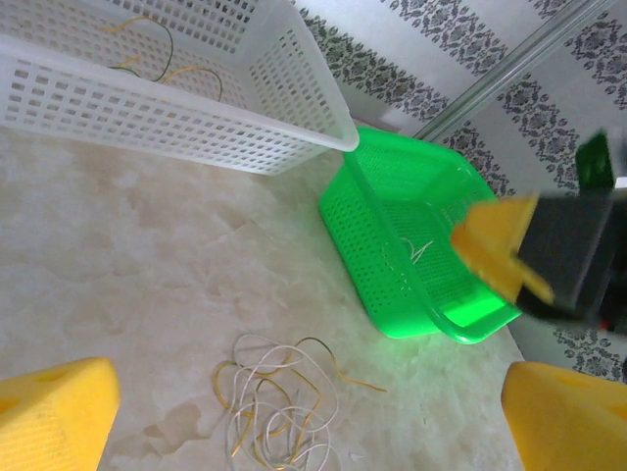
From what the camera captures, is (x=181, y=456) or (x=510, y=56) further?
(x=510, y=56)

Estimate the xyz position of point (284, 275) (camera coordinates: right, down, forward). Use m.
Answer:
(-0.022, 0.037, 0.388)

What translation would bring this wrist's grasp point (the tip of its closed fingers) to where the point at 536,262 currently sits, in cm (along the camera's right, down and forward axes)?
(11.5, -2.2, 10.0)

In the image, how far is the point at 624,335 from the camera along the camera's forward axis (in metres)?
0.203

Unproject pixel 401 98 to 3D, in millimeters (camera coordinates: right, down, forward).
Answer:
(184, -273, 748)

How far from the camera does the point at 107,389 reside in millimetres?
91

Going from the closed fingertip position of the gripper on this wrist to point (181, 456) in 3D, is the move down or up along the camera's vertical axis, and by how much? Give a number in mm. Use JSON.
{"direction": "down", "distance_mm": 107}

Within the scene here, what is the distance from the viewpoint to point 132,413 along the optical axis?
24.3 cm

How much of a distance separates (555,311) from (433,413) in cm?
23.7

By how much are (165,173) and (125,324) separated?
152 millimetres

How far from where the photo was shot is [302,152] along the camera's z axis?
395mm

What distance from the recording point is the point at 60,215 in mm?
279

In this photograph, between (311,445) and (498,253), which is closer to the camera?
(498,253)

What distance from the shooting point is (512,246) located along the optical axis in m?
0.198

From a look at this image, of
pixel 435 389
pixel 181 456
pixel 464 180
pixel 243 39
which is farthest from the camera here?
pixel 464 180

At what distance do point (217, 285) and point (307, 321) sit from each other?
98mm

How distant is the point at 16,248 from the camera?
0.250 m

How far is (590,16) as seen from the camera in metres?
0.650

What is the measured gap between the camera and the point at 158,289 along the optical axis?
0.296m

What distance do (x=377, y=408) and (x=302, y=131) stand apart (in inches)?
10.69

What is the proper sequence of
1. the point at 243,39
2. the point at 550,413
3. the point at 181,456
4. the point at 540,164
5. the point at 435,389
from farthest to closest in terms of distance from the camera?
the point at 540,164, the point at 243,39, the point at 435,389, the point at 181,456, the point at 550,413

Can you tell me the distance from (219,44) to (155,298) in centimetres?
36.3

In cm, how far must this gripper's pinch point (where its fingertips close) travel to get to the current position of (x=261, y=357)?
24.2

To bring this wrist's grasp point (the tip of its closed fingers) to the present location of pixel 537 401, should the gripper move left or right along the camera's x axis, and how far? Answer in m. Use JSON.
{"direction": "right", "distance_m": 0.049}

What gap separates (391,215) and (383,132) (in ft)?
0.488

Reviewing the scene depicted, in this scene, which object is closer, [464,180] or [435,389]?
[435,389]

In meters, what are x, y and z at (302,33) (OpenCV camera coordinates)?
(-0.006, -0.250, 0.468)
